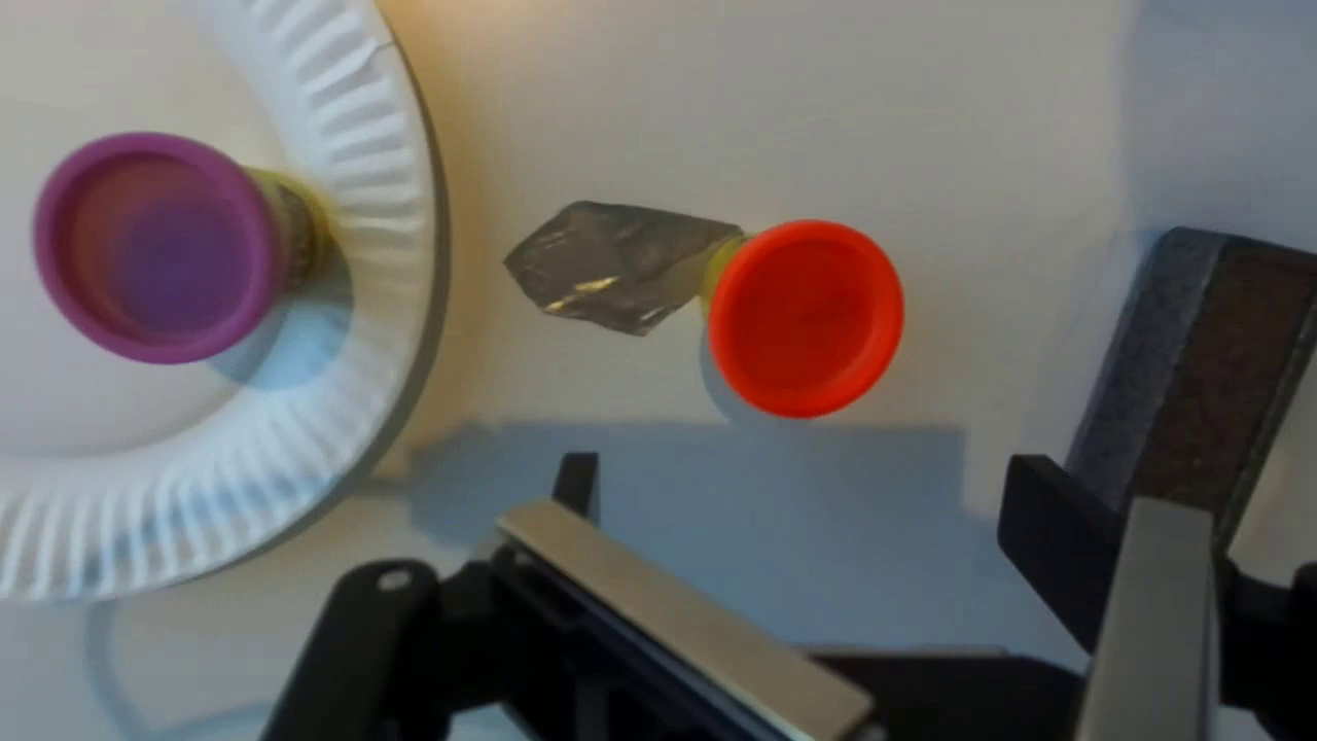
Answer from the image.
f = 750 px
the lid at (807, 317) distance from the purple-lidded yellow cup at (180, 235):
14.9 cm
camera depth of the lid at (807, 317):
19.8 cm
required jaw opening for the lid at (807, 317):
5.0 cm
